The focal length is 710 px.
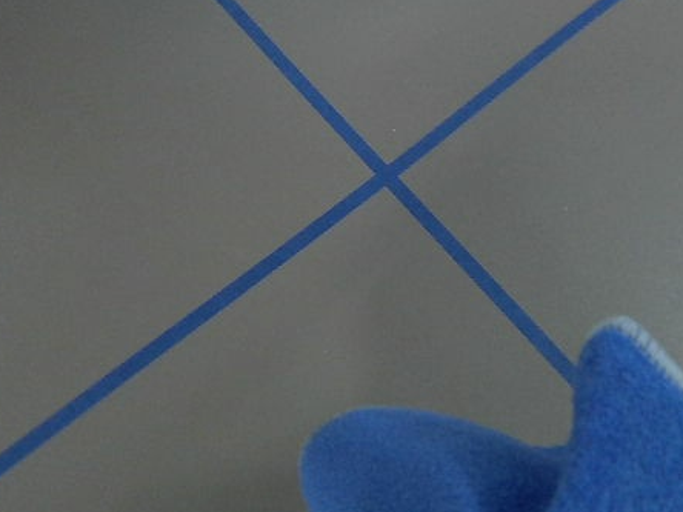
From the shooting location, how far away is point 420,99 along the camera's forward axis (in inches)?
18.61

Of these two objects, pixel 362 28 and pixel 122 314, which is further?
pixel 362 28

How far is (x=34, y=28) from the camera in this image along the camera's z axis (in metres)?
0.500

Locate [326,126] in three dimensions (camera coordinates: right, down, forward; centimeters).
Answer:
(-1.0, -8.6, 46.8)

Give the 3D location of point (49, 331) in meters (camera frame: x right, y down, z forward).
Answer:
(-0.168, 0.043, 0.430)

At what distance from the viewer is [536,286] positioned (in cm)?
42.8

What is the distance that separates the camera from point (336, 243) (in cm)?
44.1

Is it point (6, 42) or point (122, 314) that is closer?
point (122, 314)

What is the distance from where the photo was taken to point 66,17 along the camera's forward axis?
50.2 cm

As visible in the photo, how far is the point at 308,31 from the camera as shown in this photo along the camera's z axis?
493mm

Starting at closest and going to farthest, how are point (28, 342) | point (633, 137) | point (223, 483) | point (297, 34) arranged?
point (223, 483), point (28, 342), point (633, 137), point (297, 34)

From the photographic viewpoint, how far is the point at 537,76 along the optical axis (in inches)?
18.76

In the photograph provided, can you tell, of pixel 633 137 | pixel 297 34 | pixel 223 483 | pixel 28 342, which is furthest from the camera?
pixel 297 34

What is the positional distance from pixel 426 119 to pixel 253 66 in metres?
0.124

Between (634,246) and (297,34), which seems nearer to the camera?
(634,246)

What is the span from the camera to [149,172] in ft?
1.514

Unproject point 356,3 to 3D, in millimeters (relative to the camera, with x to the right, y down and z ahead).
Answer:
(10, -180, 499)

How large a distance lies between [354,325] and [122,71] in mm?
236

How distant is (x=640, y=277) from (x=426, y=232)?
135mm

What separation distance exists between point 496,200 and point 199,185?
189mm

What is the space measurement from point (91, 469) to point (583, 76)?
1.285 feet

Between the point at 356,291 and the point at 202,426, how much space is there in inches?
4.52

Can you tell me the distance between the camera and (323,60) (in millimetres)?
485
